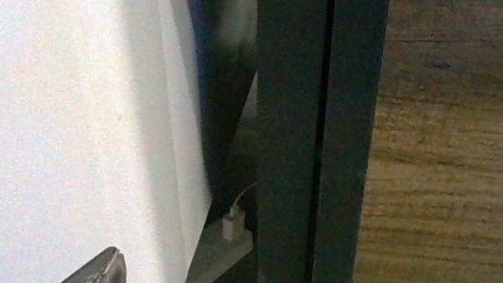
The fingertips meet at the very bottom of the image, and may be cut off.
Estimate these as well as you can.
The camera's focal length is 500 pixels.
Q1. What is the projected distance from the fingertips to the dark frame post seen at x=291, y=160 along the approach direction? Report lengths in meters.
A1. roughly 0.192m

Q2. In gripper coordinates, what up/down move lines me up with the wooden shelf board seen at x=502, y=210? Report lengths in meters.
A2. down: 0.127m

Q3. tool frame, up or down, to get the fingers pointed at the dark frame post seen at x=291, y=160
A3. down

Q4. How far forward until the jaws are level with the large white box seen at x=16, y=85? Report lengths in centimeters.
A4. roughly 15.3cm

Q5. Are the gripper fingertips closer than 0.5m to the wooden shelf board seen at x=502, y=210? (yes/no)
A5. yes

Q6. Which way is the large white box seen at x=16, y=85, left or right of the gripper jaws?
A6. left

